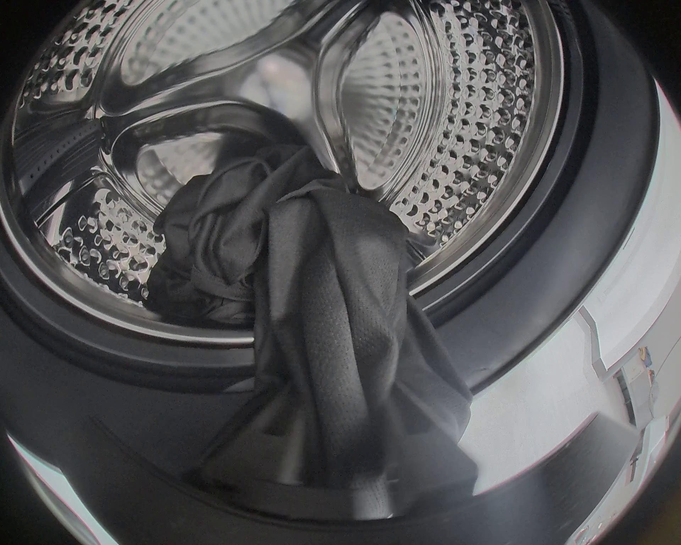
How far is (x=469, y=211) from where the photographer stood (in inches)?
8.35

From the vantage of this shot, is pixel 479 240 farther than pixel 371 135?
No

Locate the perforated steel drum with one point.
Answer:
(439, 107)

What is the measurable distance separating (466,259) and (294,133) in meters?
0.225

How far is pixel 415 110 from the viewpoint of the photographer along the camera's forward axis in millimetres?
245

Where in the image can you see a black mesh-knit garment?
[332,341]

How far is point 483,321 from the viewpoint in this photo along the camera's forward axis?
0.094m

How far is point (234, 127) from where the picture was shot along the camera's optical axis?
15.9 cm

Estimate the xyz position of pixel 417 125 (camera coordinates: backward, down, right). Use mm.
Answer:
(-260, -263, 140)

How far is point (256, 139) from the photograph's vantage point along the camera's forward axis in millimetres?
178

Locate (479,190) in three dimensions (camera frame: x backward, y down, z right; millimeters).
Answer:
(-200, -111, 189)

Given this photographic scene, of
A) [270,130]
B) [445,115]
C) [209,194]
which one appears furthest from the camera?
[445,115]

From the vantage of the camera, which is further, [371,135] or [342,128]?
[371,135]

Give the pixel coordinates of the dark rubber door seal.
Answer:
(554, 235)

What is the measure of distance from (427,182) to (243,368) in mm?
339

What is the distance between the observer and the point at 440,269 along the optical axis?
0.405 feet

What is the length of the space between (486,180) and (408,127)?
0.178 meters

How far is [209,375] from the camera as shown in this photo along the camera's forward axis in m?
0.071

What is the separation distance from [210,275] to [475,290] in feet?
0.553

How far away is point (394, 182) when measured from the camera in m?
0.318
